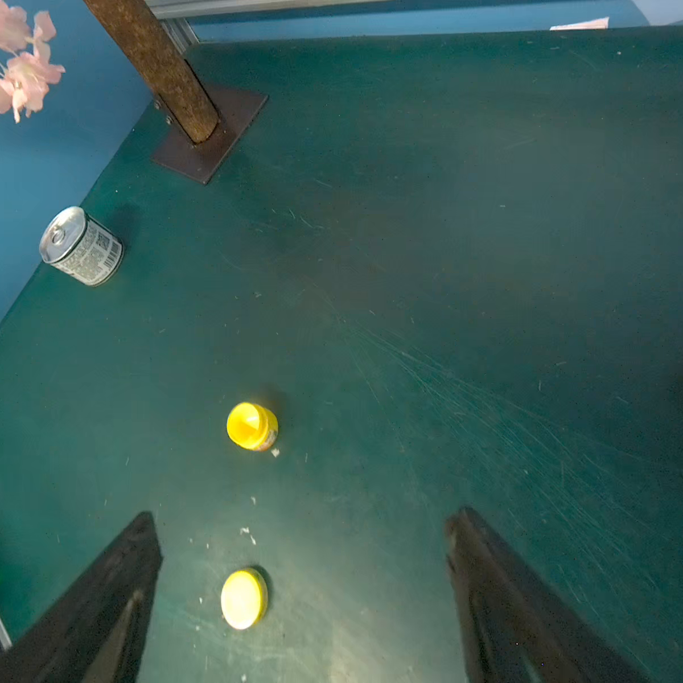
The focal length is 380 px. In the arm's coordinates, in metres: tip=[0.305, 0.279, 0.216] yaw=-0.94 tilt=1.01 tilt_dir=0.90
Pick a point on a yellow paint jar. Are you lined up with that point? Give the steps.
Yellow paint jar: at (251, 420)
Spot straight below the gripper: (412, 541)
Gap right in the image ≈ -0.111 m
Gap up in the image ≈ 0.079 m
Image right, in the arm's axes = (cos(yaw), sin(yaw)) = (cos(-0.94), sin(-0.94)) = (0.590, -0.808)
Image up, in the arm's axes = (-sin(yaw), cos(yaw)) = (0.808, 0.590)
Move = gap right * image right + gap up * image up = -0.111 * (0.590, -0.808) + 0.079 * (0.808, 0.590) = (-0.002, 0.136) m
New position = tip + move = (0.305, 0.279) + (-0.002, 0.136) = (0.303, 0.415) m
Length of the move = sqrt((-0.002)^2 + 0.136^2) = 0.136 m
Lined up (within 0.02 m)? 0.136 >= 0.02, so no
